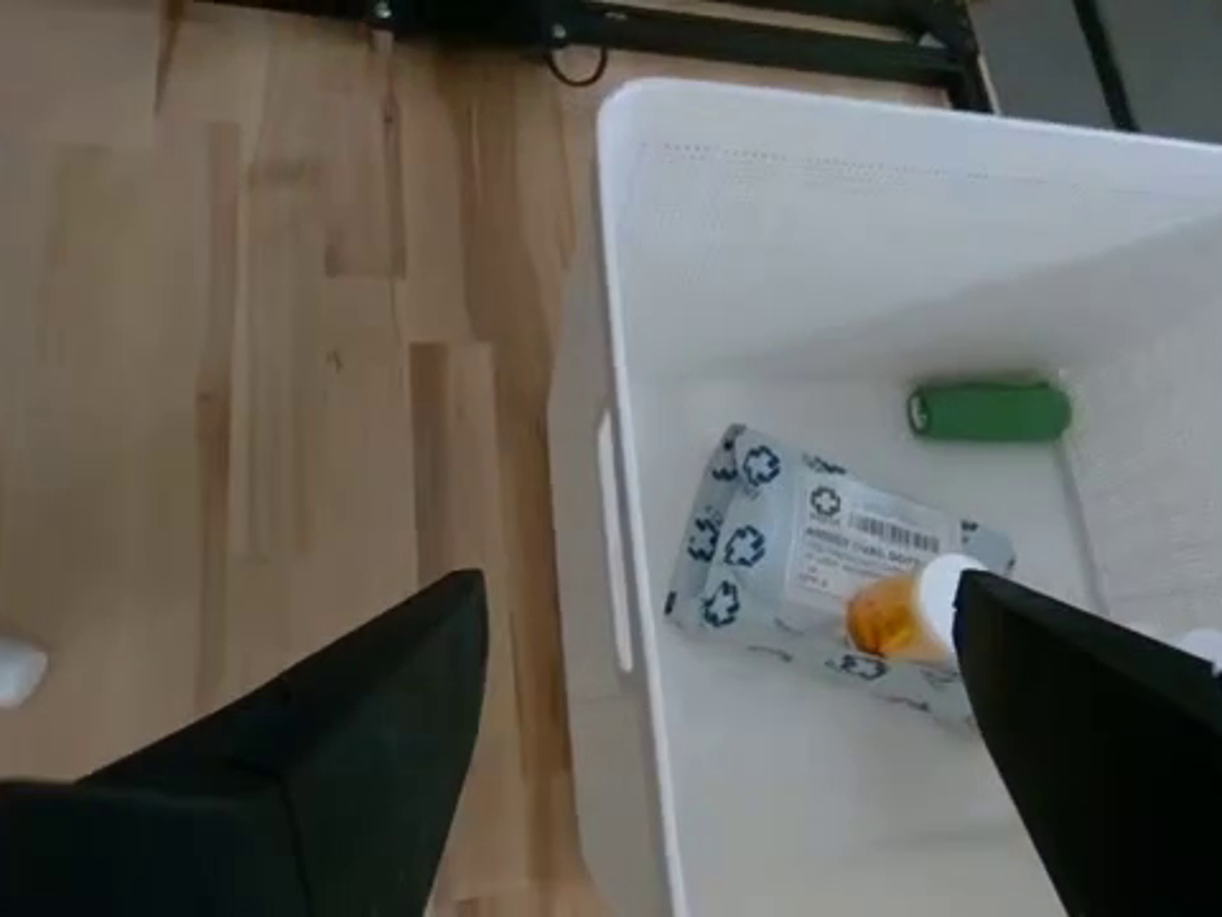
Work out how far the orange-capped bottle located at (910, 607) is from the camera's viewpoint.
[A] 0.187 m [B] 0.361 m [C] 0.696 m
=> [B]
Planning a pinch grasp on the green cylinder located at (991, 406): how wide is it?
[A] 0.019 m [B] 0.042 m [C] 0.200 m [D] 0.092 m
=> [B]
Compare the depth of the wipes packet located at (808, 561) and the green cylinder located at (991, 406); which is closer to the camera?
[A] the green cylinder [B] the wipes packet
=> [B]
